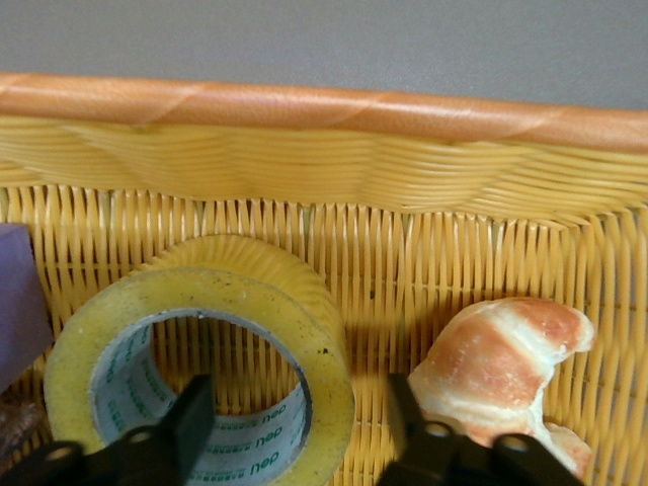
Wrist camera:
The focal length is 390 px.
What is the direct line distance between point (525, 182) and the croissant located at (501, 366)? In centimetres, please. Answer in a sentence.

The vector from point (525, 182) to the croissant located at (501, 366) has a length of 6.9 cm.

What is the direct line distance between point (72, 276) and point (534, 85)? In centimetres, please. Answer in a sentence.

The vector from point (72, 276) to point (534, 85) has a length of 22.4 cm.

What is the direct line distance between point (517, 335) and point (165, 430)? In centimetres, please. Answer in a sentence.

The vector from point (517, 335) to point (165, 430) has a length of 12.8 cm.

